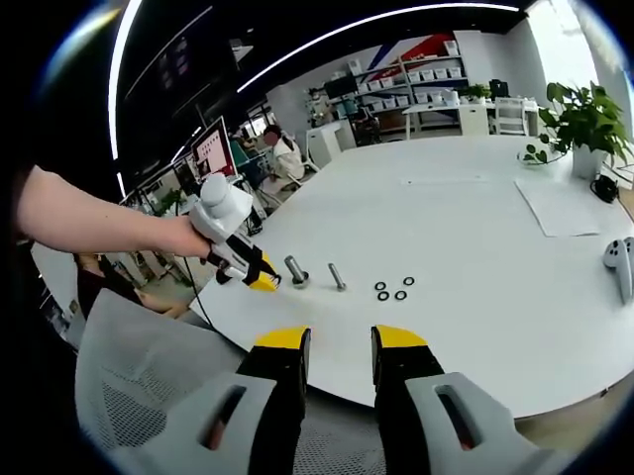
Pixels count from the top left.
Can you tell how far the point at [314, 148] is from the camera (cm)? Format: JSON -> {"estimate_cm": 405.8}
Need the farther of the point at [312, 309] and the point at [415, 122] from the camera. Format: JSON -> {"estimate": "point at [415, 122]"}
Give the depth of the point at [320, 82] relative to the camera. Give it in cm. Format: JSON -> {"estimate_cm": 527.2}
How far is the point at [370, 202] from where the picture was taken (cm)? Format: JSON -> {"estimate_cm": 59.5}
